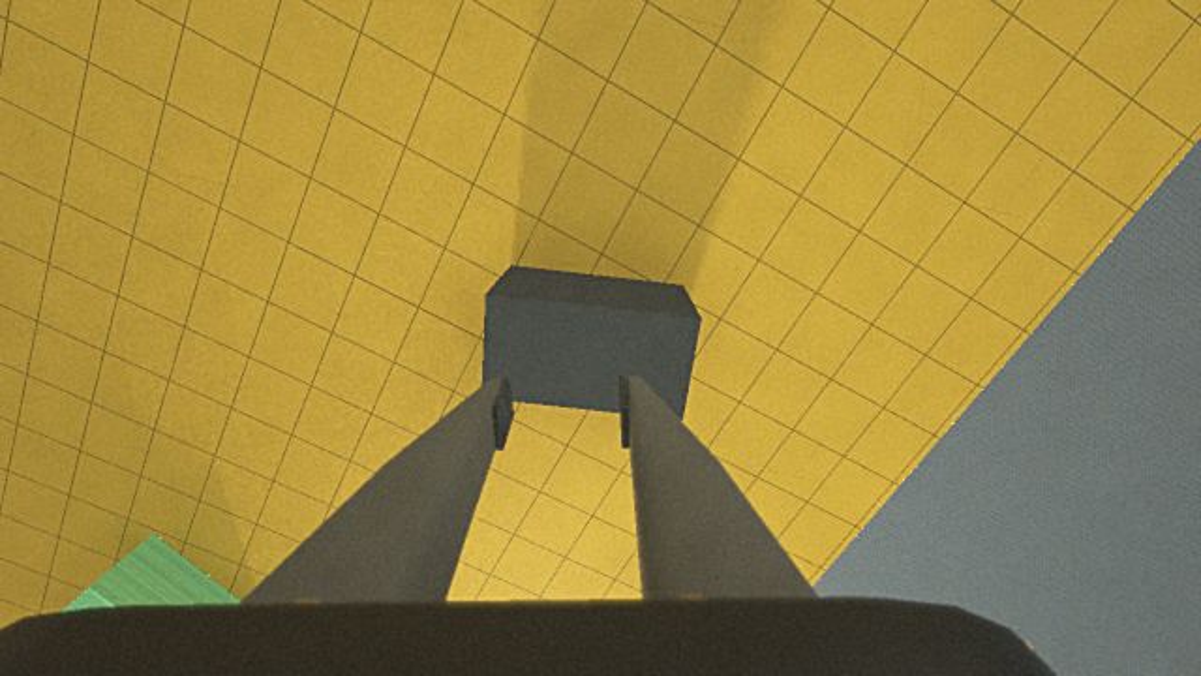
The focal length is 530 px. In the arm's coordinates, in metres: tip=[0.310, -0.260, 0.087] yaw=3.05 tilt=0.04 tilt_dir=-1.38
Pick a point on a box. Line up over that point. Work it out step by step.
Box: pixel (588, 338)
Going straight down, the gripper lands at: (590, 258)
Gap right in the image ≈ 0.001 m
Gap up in the image ≈ -0.024 m
Image right, in the arm's axes = (cos(yaw), sin(yaw)) = (cos(3.05), sin(3.05)) = (-0.996, 0.091)
Image up, in the arm's axes = (-sin(yaw), cos(yaw)) = (-0.091, -0.996)
Move = gap right * image right + gap up * image up = 0.001 * (-0.996, 0.091) + (-0.024) * (-0.091, -0.996) = (0.001, 0.024) m
Goal = tip + move = (0.310, -0.260) + (0.001, 0.024) = (0.311, -0.236) m
Length of the move = sqrt(0.001^2 + 0.024^2) = 0.024 m
Lined up before moving (within 0.02 m)? 0.024 >= 0.02, so no
